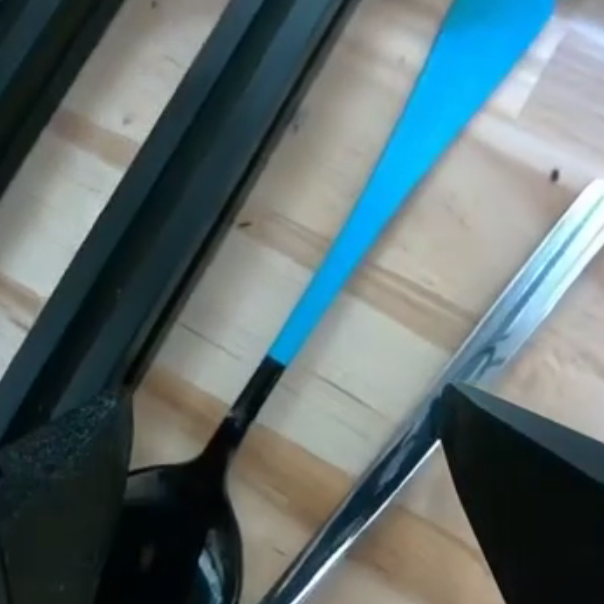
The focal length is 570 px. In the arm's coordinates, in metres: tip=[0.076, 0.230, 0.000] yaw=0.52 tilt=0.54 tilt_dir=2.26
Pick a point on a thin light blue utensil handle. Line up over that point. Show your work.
Thin light blue utensil handle: at (494, 21)
Going straight down, the gripper lands at: (290, 408)
Gap right in the image ≈ 0.050 m
Gap up in the image ≈ 0.090 m
Image right, in the arm's axes = (cos(yaw), sin(yaw)) = (cos(0.52), sin(0.52)) = (0.868, 0.497)
Image up, in the arm's axes = (-sin(yaw), cos(yaw)) = (-0.497, 0.868)
Move = gap right * image right + gap up * image up = 0.050 * (0.868, 0.497) + 0.090 * (-0.497, 0.868) = (-0.001, 0.103) m
Goal = tip + move = (0.076, 0.230) + (-0.001, 0.103) = (0.075, 0.333) m
Distance to move = sqrt((-0.001)^2 + 0.103^2) = 0.103 m
Lined up before the move (within 0.02 m)? 0.103 >= 0.02, so no
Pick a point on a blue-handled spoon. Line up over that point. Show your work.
Blue-handled spoon: at (171, 576)
Going straight down, the gripper lands at: (290, 408)
Gap right in the image ≈ -0.025 m
Gap up in the image ≈ -0.034 m
Image right, in the arm's axes = (cos(yaw), sin(yaw)) = (cos(0.52), sin(0.52)) = (0.868, 0.497)
Image up, in the arm's axes = (-sin(yaw), cos(yaw)) = (-0.497, 0.868)
Move = gap right * image right + gap up * image up = -0.025 * (0.868, 0.497) + (-0.034) * (-0.497, 0.868) = (-0.005, -0.042) m
Goal = tip + move = (0.076, 0.230) + (-0.005, -0.042) = (0.071, 0.188) m
Distance to move = sqrt((-0.005)^2 + (-0.042)^2) = 0.042 m
Lined up before the move (within 0.02 m)? 0.042 >= 0.02, so no
